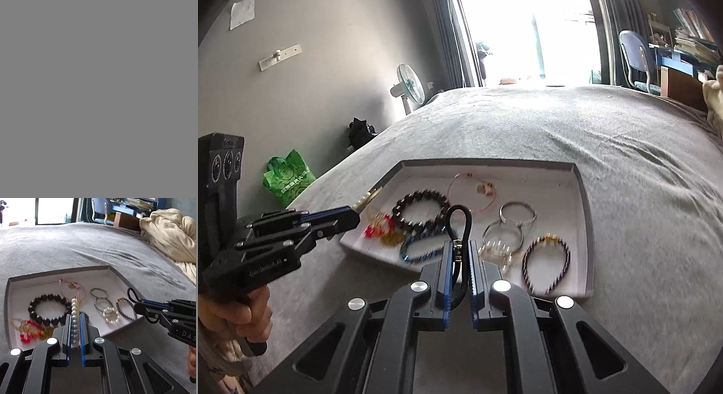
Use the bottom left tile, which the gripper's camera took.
The image puts the pearl hair clip @ (74, 310) at a depth of 5.0 inches.
The camera is separated from the grey tray @ (57, 272) by 11.0 inches.
From the viewpoint of this photo, the grey bed cover @ (57, 248) is 18.0 inches away.
Between the point at (72, 244) and the point at (35, 201), the nearer to the camera turns out to be the point at (72, 244).
The actual distance between the grey tray @ (57, 272) and the point at (60, 262) is close to 4.6 inches.
Looking at the point at (114, 309) and the point at (142, 278), what sits nearer the lens is the point at (114, 309).
Relative to the camera, the point at (60, 262) sits at a depth of 14.9 inches.
Of the point at (145, 252) and the point at (31, 310), the camera is farther from the point at (145, 252).
